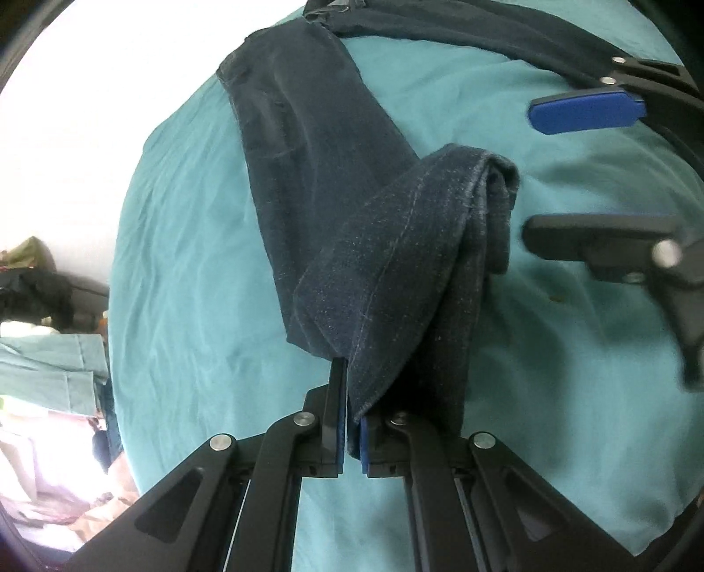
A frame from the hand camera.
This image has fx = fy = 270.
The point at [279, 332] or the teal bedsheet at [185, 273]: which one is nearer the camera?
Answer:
That would be the point at [279, 332].
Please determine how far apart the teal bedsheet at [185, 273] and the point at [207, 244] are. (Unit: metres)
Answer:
It's about 0.050 m.
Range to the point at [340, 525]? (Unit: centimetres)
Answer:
That's 13.3 cm.
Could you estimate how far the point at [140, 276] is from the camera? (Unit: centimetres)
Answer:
It's roughly 35.7 cm from the lens.
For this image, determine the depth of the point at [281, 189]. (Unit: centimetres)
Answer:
21.4 cm or so.
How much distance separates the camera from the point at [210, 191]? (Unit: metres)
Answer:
0.302 m or so.
